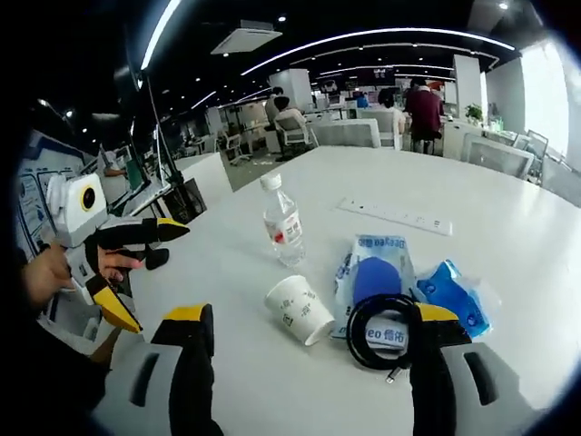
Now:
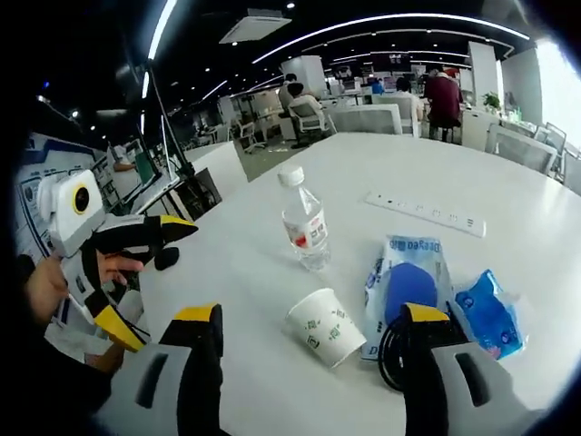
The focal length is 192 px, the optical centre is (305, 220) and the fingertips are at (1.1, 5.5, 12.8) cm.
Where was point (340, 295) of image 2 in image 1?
[312, 283]
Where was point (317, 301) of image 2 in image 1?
[291, 284]
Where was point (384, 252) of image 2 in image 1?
[352, 249]
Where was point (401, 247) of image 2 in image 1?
[369, 244]
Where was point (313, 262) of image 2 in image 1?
[290, 259]
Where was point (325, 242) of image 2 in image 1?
[300, 239]
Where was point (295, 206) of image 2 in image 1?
[274, 207]
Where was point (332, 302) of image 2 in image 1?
[304, 286]
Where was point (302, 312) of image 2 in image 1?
[278, 293]
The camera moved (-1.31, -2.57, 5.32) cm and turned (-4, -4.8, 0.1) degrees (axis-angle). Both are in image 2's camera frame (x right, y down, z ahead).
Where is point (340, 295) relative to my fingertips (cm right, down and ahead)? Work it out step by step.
In image 1: (312, 283)
Lens distortion: too large to triangulate
Estimated depth ≈ 30.4 cm
Right of the camera ≈ 6.0 cm
Down from the camera ≈ 12.8 cm
Offset = (right, down, depth) - fingertips = (6.0, 12.8, 30.4) - (1.1, 5.5, 12.8) = (4.9, 7.3, 17.6) cm
Is that point where the fingertips would close? no
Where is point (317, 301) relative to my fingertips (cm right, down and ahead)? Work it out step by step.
In image 1: (291, 284)
Lens distortion: small
Without the rotation = (291, 284) rotated by (4, 4.8, -0.1) degrees = (307, 269)
Disparity in y = 269 - 301 = -32 px
Pixels from centre = 269 - 220 = 49 px
Depth = (focal length · move down - pixels from centre · move ahead) / disparity = (192 · (-2.57) - 49 · 5.32) / (-32) = (-493.44 - 260.68) / (-32) = -754.12 / (-32) = 23.6 cm
Right of the camera ≈ 1.5 cm
Down from the camera ≈ 10.6 cm
Offset = (right, down, depth) - fingertips = (1.5, 10.6, 23.6) - (1.1, 5.5, 12.8) = (0.4, 5.1, 10.8) cm
Is that point where the fingertips would close? no
